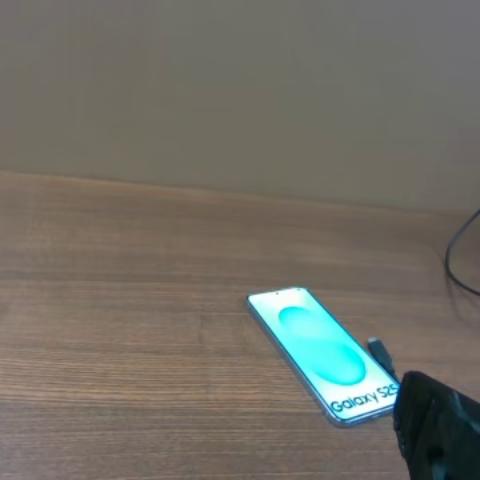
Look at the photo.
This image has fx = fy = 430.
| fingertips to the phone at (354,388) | 27.2 centimetres. |
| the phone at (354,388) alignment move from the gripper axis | Right by 12.2 centimetres, down by 17.1 centimetres. |
